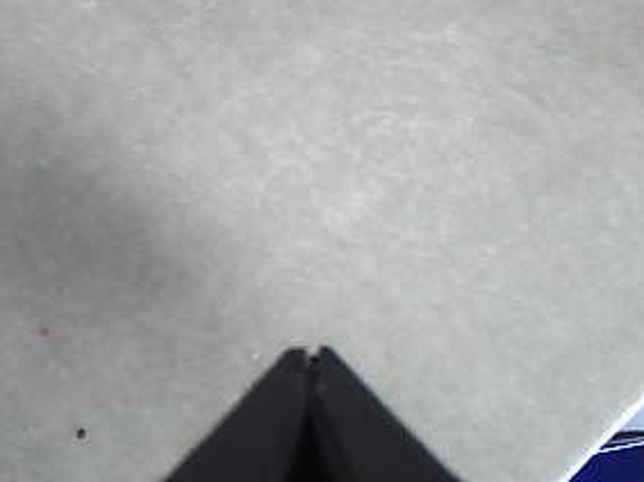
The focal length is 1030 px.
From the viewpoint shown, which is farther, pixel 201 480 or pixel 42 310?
pixel 42 310

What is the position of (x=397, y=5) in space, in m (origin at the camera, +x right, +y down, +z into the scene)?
(0.029, -0.092, 0.397)

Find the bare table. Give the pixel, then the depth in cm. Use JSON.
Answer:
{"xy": [21, 82], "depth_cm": 37.3}

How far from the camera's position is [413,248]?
0.365m

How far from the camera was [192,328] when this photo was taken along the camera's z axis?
0.349 meters

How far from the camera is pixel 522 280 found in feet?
1.196

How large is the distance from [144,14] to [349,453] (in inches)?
12.31

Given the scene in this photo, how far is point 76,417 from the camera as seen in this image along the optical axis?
0.337 m

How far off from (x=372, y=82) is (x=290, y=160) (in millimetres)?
45

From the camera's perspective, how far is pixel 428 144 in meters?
0.379

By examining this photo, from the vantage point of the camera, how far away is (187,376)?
0.344 metres

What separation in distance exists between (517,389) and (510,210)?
0.065 m

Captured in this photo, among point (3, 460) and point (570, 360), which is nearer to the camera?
point (3, 460)

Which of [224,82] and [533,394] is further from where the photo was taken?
[224,82]

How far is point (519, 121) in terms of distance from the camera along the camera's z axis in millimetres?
385

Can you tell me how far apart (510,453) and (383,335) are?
0.056m

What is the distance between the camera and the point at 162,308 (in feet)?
1.151

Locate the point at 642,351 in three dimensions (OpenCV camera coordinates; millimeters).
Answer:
(110, 38, 360)
